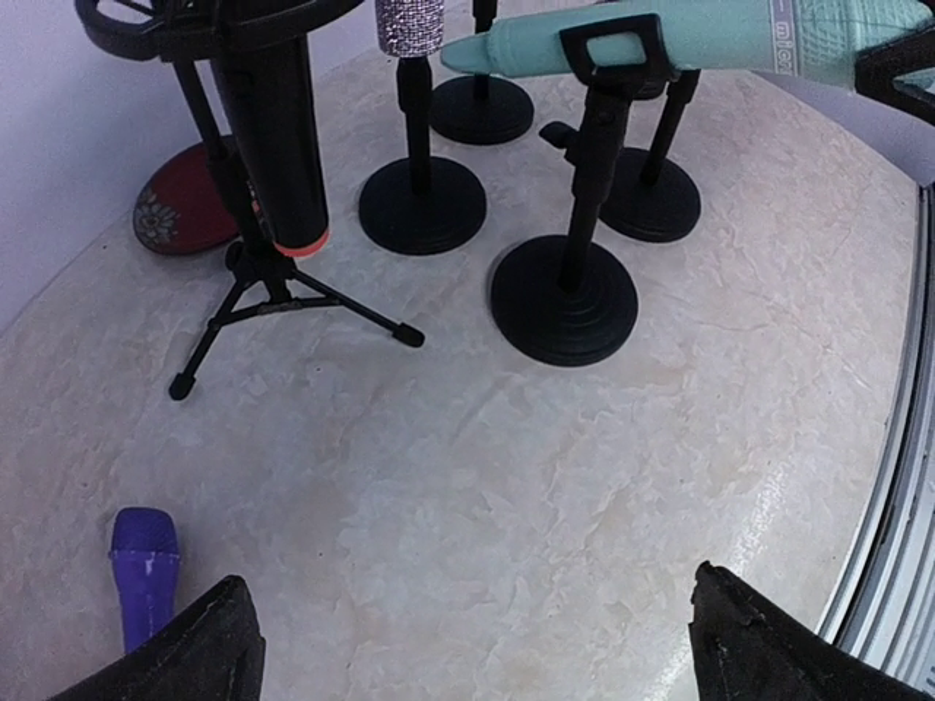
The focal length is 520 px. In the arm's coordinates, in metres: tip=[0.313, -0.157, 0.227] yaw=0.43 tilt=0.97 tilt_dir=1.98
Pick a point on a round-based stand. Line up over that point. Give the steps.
Round-based stand: at (566, 300)
Going straight down, the gripper lands at: (466, 613)
Offset right in the picture ≈ 0.076 m
Offset up in the picture ≈ 0.212 m
Picture right, in the arm's axes = (cos(yaw), sin(yaw)) = (cos(0.43), sin(0.43)) = (0.909, 0.417)
Picture up, in the arm's axes = (-sin(yaw), cos(yaw)) = (-0.417, 0.909)
Move = offset right · picture right + offset up · picture up = 0.076 · (0.909, 0.417) + 0.212 · (-0.417, 0.909) = (-0.019, 0.224) m
New position = tip + move = (0.313, -0.157) + (-0.019, 0.224) = (0.294, 0.067) m
Distance to move = √((-0.019)² + 0.224²) = 0.225 m
Lined up before the move (within 0.02 m)? 0.225 ≥ 0.02, so no
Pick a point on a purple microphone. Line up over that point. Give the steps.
Purple microphone: at (143, 561)
Going straight down, the gripper lands at: (466, 613)
Offset right in the picture ≈ -0.193 m
Offset up in the picture ≈ 0.015 m
Picture right, in the arm's axes = (cos(yaw), sin(yaw)) = (cos(0.43), sin(0.43)) = (0.909, 0.417)
Picture up, in the arm's axes = (-sin(yaw), cos(yaw)) = (-0.417, 0.909)
Move = offset right · picture right + offset up · picture up = -0.193 · (0.909, 0.417) + 0.015 · (-0.417, 0.909) = (-0.182, -0.067) m
New position = tip + move = (0.313, -0.157) + (-0.182, -0.067) = (0.131, -0.224) m
Distance to move = √((-0.182)² + (-0.067)²) = 0.194 m
Lined up before the move (within 0.02 m)? 0.194 ≥ 0.02, so no
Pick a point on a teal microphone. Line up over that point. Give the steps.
Teal microphone: at (687, 35)
Going straight down, the gripper lands at: (466, 613)
Offset right in the picture ≈ 0.089 m
Offset up in the picture ≈ 0.188 m
Picture right, in the arm's axes = (cos(yaw), sin(yaw)) = (cos(0.43), sin(0.43)) = (0.909, 0.417)
Picture up, in the arm's axes = (-sin(yaw), cos(yaw)) = (-0.417, 0.909)
Move = offset right · picture right + offset up · picture up = 0.089 · (0.909, 0.417) + 0.188 · (-0.417, 0.909) = (0.003, 0.208) m
New position = tip + move = (0.313, -0.157) + (0.003, 0.208) = (0.316, 0.051) m
Distance to move = √(0.003² + 0.208²) = 0.208 m
Lined up before the move (within 0.02 m)? 0.208 ≥ 0.02, so no
